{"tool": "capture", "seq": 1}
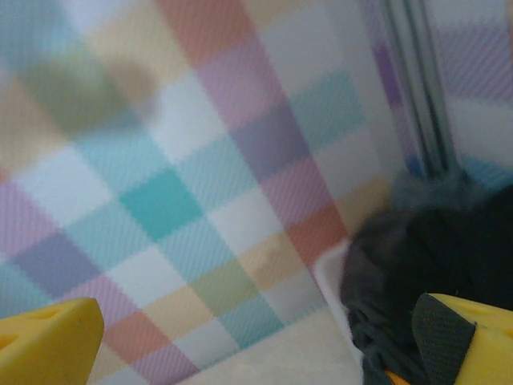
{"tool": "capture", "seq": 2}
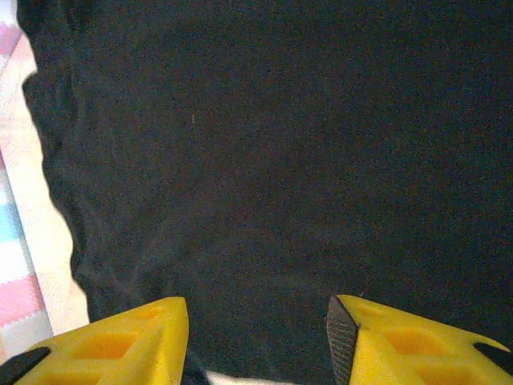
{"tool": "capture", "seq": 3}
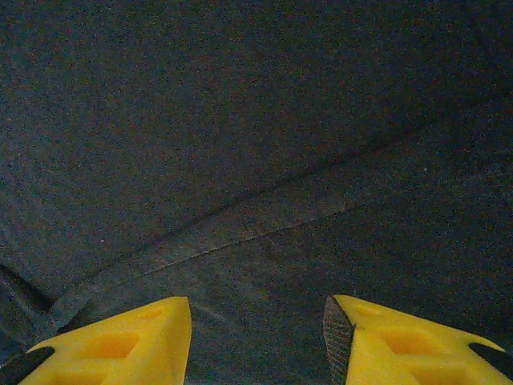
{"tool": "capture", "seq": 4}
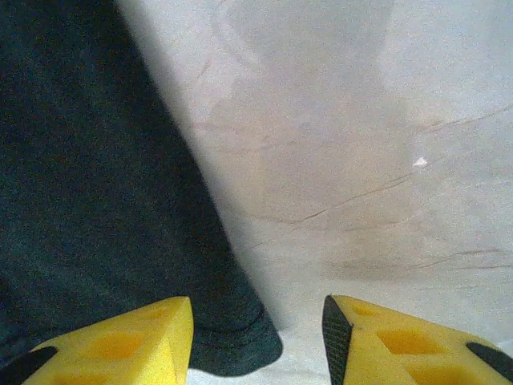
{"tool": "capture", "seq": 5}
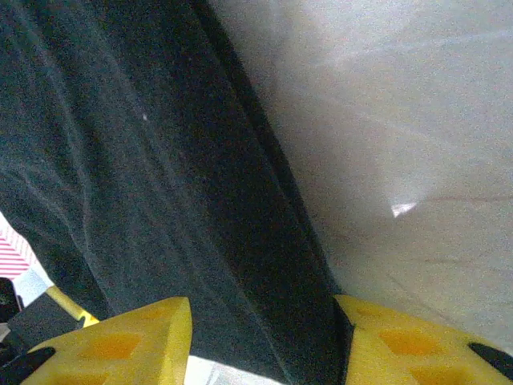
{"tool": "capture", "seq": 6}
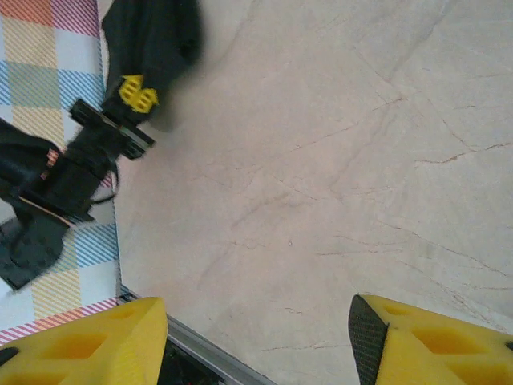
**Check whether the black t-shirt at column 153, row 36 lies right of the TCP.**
No

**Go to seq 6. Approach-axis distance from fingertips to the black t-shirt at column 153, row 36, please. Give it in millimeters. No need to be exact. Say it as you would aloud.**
Three hundred seventy-four millimetres

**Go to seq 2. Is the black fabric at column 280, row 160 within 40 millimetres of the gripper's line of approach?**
Yes

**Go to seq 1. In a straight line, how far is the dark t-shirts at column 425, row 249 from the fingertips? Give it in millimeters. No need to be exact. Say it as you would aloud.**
Three hundred twenty-nine millimetres

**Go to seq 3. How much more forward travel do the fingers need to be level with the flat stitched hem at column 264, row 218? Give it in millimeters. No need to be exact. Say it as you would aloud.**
Ninety-two millimetres

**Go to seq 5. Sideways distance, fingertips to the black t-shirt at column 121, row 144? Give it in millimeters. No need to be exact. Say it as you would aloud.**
Left: forty-nine millimetres

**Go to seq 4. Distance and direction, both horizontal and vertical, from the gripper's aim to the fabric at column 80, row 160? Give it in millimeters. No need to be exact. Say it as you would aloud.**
Left: fifty-eight millimetres, then up: thirty-seven millimetres

